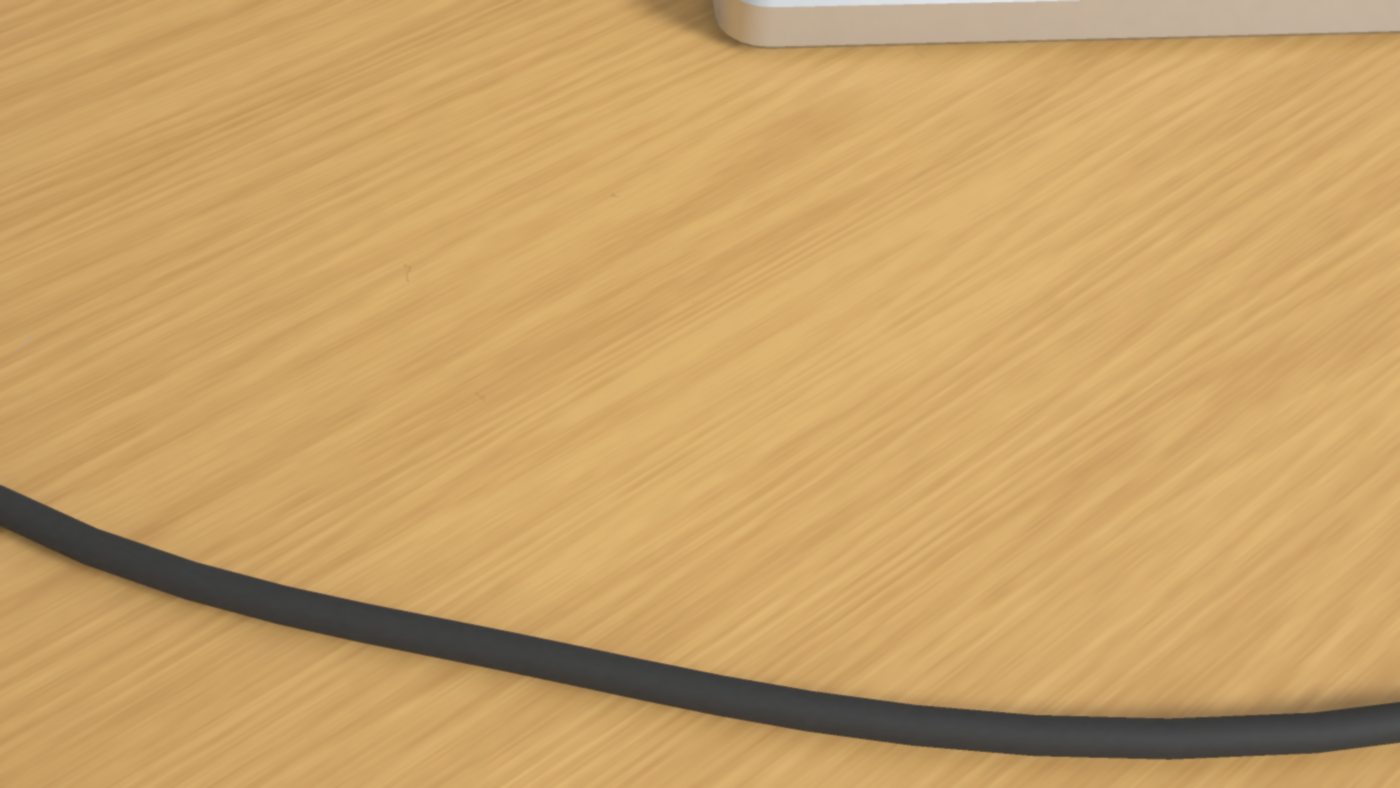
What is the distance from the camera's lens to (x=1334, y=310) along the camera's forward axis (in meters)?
0.24

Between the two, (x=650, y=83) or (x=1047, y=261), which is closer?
(x=1047, y=261)

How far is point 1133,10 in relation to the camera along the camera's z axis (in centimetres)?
27.6

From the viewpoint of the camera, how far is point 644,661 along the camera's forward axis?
0.19 meters

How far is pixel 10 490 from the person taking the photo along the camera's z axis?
20.5 centimetres

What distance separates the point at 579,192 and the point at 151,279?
0.213 feet

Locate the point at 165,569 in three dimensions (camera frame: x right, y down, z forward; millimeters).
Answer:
(-65, 21, 198)

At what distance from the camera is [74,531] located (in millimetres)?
201

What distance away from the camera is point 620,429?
22.1 centimetres

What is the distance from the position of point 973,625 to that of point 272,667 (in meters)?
0.09

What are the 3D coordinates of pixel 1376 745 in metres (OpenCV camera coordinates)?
(0.080, 0.041, 0.191)

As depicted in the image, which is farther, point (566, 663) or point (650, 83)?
point (650, 83)

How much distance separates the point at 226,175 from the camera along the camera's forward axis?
251mm

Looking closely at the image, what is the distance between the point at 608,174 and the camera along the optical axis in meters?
0.26

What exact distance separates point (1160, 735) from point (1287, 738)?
0.049 ft

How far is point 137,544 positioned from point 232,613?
15 millimetres

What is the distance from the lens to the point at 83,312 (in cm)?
23.1

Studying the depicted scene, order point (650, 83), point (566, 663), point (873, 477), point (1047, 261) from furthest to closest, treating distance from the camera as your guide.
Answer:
point (650, 83), point (1047, 261), point (873, 477), point (566, 663)

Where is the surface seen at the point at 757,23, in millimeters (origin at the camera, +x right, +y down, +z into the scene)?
(10, -62, 272)

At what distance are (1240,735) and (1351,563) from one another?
3.6 centimetres

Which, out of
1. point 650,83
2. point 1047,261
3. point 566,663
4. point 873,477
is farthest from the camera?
point 650,83

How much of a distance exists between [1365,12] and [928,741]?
167mm
